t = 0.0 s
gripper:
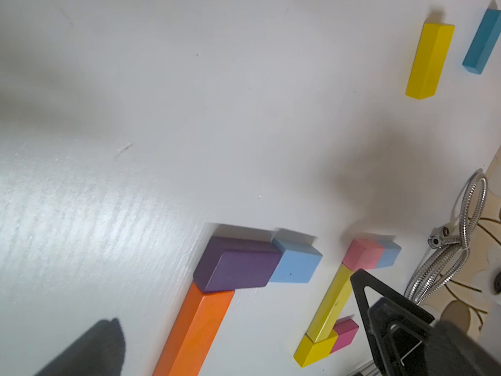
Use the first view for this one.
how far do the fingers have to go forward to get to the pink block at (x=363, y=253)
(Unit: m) Roughly 0.200 meters.
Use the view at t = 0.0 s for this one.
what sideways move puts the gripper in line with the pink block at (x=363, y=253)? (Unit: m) 0.094 meters right.
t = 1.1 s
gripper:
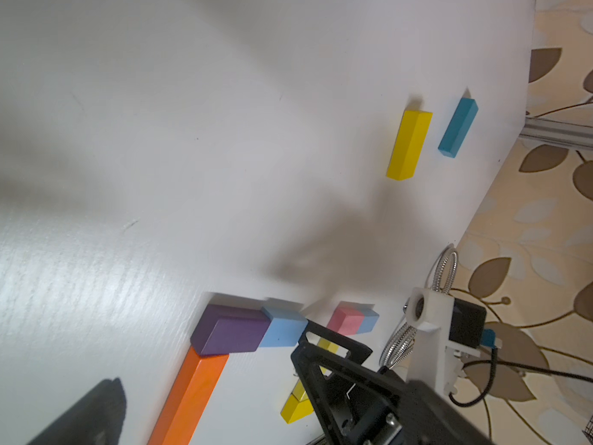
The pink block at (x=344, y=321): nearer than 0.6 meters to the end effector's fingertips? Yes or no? Yes.
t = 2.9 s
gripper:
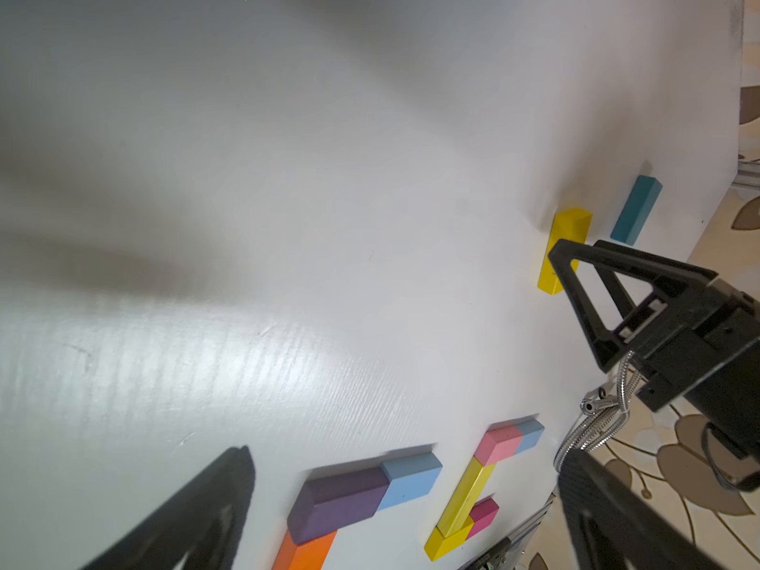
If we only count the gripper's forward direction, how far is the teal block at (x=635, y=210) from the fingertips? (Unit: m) Roughly 0.237 meters.
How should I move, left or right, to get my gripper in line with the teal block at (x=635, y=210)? Right.
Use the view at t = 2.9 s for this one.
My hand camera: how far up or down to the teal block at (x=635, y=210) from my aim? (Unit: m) 0.010 meters up.
